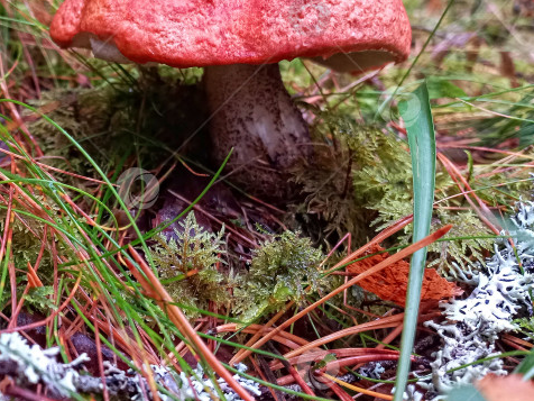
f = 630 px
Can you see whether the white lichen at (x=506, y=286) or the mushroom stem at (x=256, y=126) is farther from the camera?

the mushroom stem

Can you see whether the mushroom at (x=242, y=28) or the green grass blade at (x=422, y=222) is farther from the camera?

the mushroom

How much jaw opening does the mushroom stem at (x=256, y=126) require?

3.1 centimetres

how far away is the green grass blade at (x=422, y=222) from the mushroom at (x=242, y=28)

6.7 centimetres

